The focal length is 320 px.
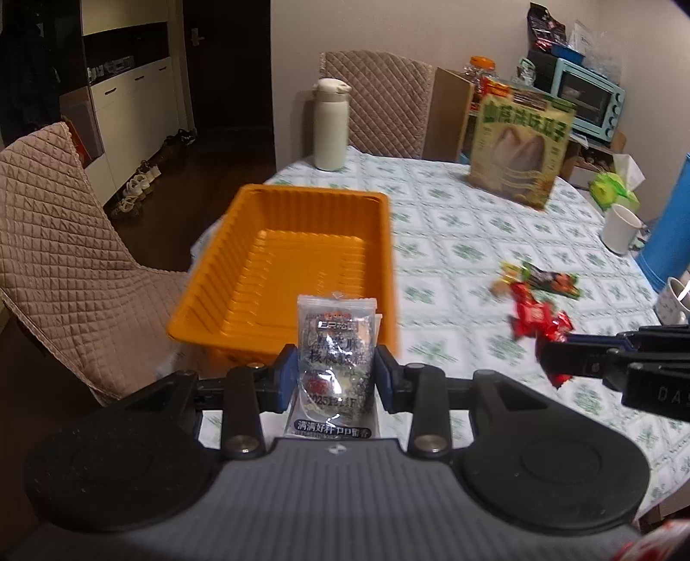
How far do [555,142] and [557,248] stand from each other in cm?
20.6

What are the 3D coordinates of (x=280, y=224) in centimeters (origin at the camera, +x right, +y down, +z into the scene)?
(-8.4, -7.3, 47.2)

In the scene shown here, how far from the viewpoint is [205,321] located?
318 millimetres

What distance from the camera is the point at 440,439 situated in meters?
0.061

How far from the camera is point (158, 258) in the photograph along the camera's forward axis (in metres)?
1.526

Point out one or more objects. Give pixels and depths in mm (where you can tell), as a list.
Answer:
- clear sesame-walnut packet (335, 358)
- desk (466, 225): 521 mm
- orange tray (302, 255): 445 mm

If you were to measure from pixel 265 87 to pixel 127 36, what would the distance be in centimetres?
136.4

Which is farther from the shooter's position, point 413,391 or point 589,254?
point 589,254

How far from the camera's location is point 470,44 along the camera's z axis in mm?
1055

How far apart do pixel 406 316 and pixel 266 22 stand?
2863 mm

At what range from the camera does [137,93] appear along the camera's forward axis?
71.12 inches

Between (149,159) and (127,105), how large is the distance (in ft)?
1.813

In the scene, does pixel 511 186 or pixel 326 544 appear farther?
pixel 511 186

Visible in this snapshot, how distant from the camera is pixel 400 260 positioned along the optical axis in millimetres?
446

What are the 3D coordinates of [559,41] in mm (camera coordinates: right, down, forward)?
(1022, -1060, 901)

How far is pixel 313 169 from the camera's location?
637 millimetres

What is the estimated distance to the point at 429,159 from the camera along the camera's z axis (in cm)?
138.9
